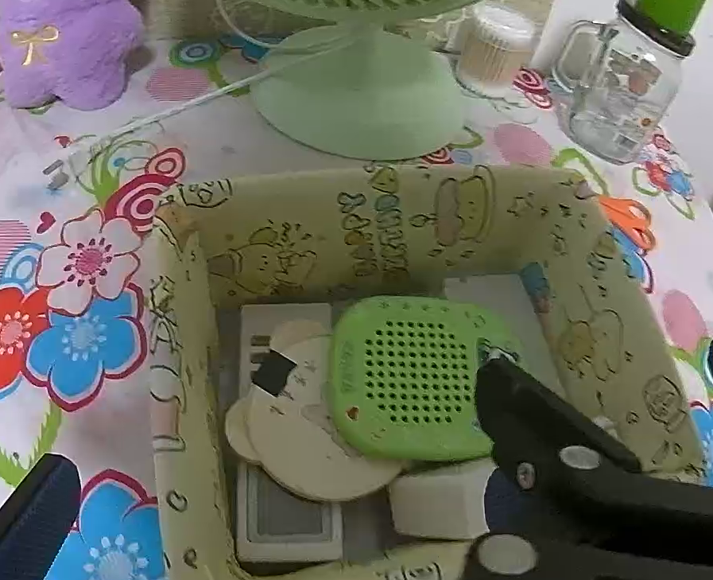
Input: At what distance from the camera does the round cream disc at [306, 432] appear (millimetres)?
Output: around 192mm
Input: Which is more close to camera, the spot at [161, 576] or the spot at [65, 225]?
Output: the spot at [161, 576]
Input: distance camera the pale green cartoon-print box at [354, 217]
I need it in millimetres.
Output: around 204mm
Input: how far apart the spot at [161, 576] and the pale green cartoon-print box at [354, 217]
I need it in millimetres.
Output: around 183mm
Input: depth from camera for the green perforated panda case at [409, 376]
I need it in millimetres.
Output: around 201mm
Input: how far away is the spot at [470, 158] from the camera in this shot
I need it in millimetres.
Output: around 356mm
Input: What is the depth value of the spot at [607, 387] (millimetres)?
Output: around 201mm
